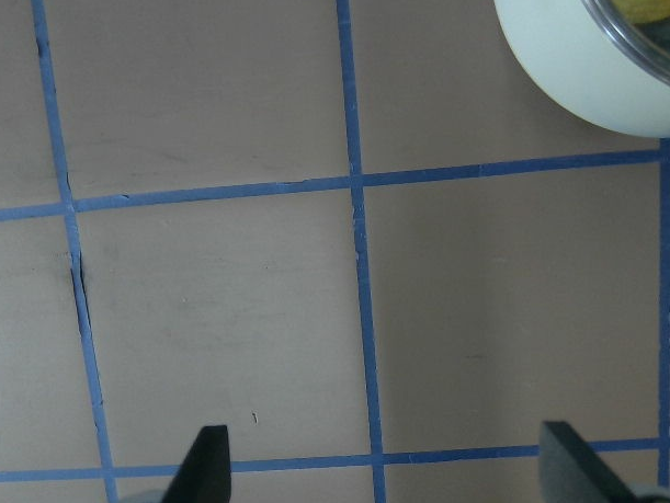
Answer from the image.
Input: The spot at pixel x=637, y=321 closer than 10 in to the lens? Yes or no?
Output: No
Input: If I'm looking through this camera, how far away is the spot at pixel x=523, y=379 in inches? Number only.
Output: 16.5
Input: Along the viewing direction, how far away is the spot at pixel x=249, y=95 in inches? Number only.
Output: 15.8
